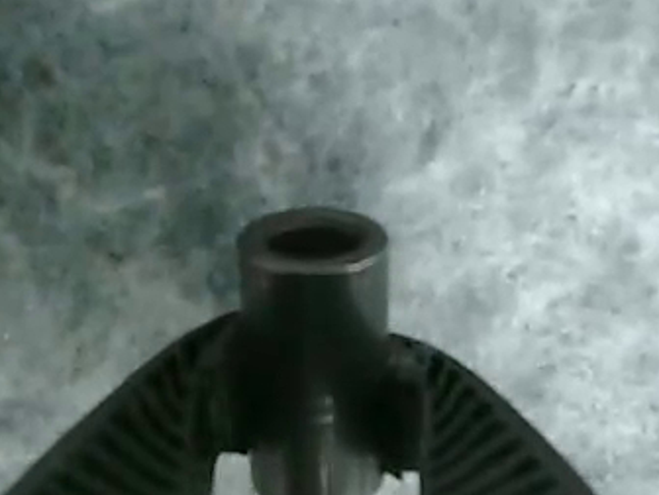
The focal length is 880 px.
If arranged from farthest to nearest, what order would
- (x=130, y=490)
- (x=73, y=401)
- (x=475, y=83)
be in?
1. (x=73, y=401)
2. (x=475, y=83)
3. (x=130, y=490)

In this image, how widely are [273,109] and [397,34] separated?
0.90 inches

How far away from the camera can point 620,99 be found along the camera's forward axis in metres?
0.131

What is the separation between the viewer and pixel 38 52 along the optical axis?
14.4 cm

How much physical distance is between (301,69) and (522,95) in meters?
0.035

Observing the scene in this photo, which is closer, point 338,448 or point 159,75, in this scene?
point 338,448

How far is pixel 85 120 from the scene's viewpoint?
0.145 meters

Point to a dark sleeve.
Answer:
(312, 291)

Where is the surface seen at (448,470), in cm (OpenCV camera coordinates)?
(1.3, 2.5, 10.0)

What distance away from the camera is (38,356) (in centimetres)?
15.5

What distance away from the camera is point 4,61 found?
0.146 metres

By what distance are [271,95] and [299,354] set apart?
4.8 centimetres

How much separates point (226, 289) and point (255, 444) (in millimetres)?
36

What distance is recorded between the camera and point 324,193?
0.463 ft

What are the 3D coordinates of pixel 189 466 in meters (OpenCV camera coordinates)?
(-0.016, 0.024, 0.102)

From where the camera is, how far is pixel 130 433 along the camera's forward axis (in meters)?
0.103

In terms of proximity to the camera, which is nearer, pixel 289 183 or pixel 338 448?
pixel 338 448

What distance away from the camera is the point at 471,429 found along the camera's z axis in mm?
106
